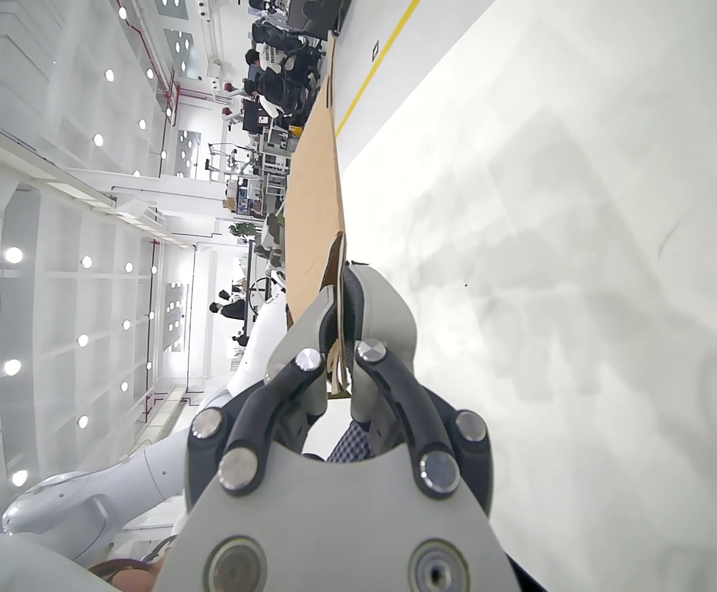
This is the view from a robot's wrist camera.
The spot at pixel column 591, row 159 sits 20 cm from the camera.
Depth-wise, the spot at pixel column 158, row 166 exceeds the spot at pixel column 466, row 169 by 459 cm.
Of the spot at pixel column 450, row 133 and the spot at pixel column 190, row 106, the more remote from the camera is the spot at pixel column 190, row 106.
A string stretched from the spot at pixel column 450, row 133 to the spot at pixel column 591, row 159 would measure 20 cm.
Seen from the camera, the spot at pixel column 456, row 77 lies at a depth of 34 cm.
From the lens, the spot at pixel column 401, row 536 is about 5 cm away.
